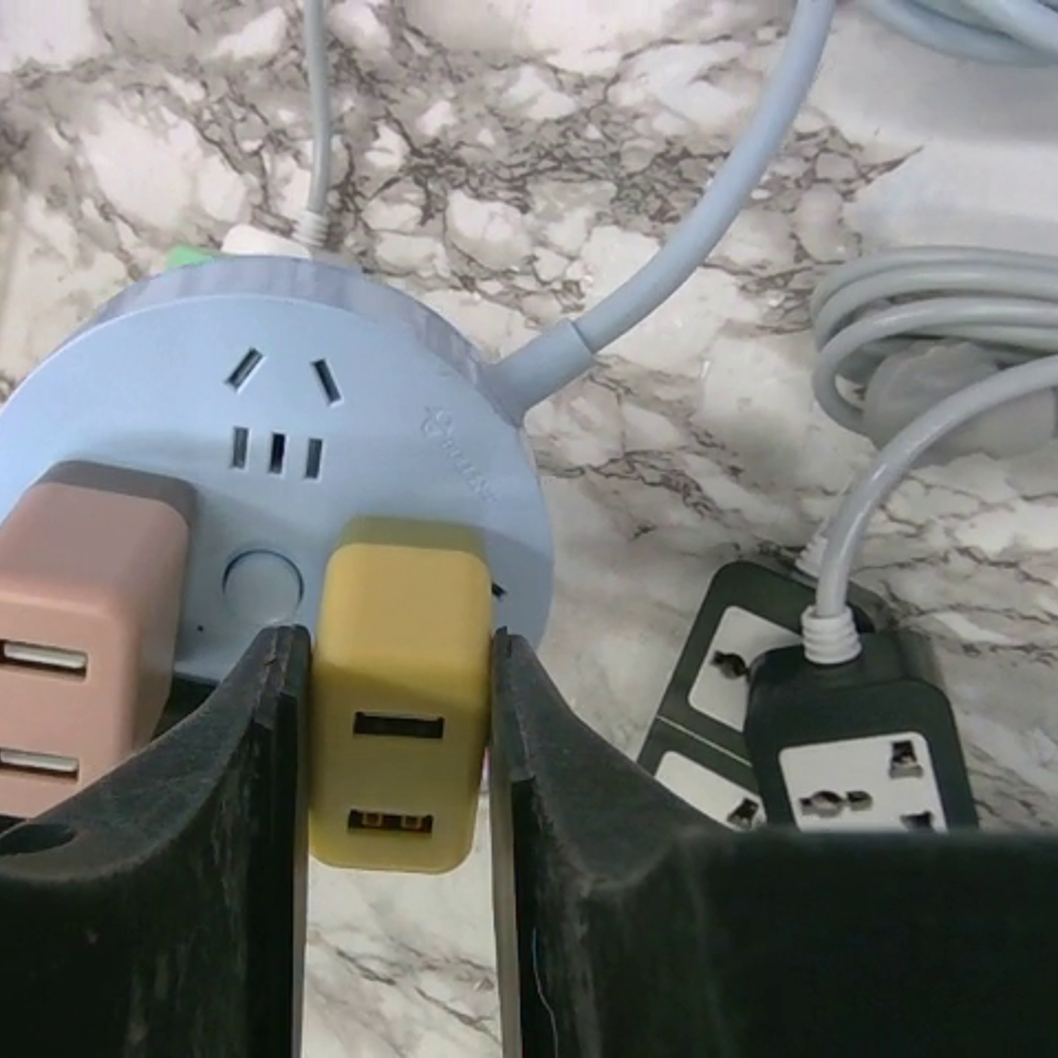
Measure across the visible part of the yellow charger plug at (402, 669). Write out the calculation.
Real span ≈ 5.4 cm
Opposite edges: (390, 871), (411, 524)
Span in the image = sqrt((411 - 390)^2 + (871 - 524)^2) = 348 px
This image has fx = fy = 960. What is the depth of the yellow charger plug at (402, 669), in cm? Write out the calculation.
Distance from the camera = focal length * real span / span in the image = 960 * 5.4 / 348 = 14.9 cm
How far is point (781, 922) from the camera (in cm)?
3.2
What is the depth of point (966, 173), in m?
0.268
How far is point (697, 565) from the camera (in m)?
0.316
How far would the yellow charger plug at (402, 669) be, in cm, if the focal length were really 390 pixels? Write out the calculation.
Distance from the camera = focal length * real span / span in the image = 390 * 5.4 / 348 = 6.1 cm
